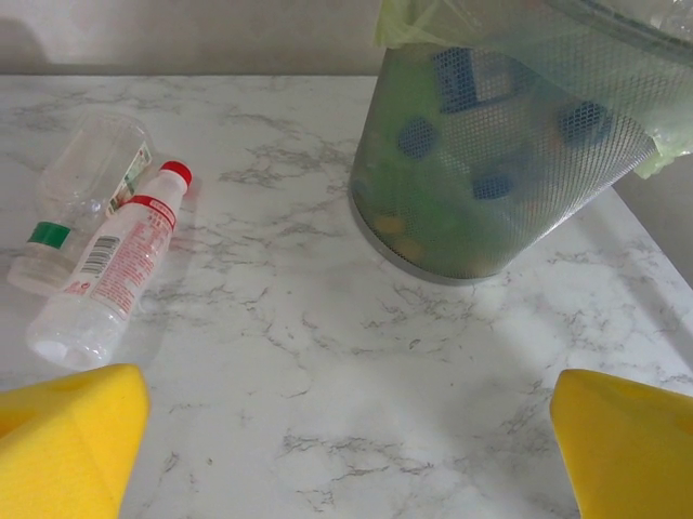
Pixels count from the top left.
- How would the fingertips need to move, in centimetres along the camera axes x right, y down, z forward, to reach the bottle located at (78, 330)? Give x, y, z.
= (-17.8, 1.9, 18.4)
